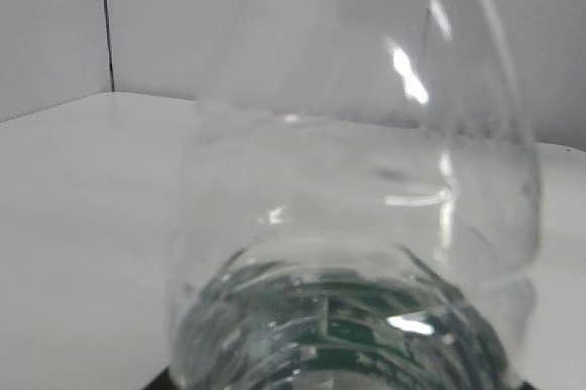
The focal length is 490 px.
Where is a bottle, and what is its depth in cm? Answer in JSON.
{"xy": [377, 83], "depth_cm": 49.6}
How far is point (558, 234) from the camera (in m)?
0.344
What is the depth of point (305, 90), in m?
0.506
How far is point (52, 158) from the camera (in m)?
0.400
